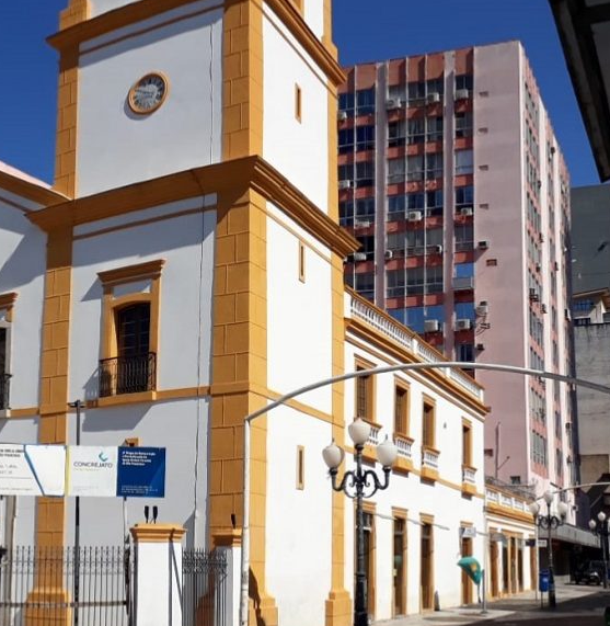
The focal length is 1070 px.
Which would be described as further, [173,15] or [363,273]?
[363,273]

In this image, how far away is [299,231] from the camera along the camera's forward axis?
24.5 metres

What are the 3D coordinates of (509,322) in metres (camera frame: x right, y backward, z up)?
(11.00, -59.10, -0.54)

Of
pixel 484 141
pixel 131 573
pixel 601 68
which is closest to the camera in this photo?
pixel 601 68

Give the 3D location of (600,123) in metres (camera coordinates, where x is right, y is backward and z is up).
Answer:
(1.29, -4.84, 0.83)

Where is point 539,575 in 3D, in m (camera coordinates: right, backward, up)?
(10.61, -49.81, -11.91)

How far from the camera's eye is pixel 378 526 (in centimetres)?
2976

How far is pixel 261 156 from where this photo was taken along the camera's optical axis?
879 inches

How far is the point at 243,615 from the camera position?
1659 cm

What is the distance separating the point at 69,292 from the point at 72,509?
4.87 m

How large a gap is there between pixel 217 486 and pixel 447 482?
17540mm

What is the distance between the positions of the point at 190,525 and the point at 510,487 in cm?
3387

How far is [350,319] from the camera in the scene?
2767 cm

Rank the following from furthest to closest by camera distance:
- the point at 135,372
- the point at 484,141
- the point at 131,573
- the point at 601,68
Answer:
the point at 484,141
the point at 135,372
the point at 131,573
the point at 601,68

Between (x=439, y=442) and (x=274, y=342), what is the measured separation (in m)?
15.3

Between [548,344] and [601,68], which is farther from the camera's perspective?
[548,344]

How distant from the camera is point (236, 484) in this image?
20.6 meters

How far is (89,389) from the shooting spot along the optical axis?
23008mm

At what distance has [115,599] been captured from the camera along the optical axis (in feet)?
66.3

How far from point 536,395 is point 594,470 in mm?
20735

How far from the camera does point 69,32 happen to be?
83.6 ft

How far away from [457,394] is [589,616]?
963cm

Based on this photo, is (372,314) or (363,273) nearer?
(372,314)
